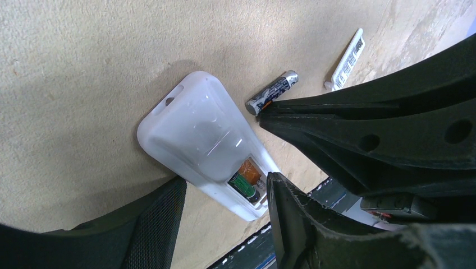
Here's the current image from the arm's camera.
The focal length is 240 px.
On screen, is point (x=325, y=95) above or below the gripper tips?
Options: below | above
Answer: above
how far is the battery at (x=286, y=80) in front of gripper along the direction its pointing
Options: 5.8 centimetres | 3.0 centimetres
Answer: 5.8 centimetres
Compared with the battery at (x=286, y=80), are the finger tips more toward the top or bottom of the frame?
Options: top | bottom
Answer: bottom
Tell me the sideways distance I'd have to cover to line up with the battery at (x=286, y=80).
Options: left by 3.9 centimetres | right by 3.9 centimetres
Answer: right by 3.9 centimetres
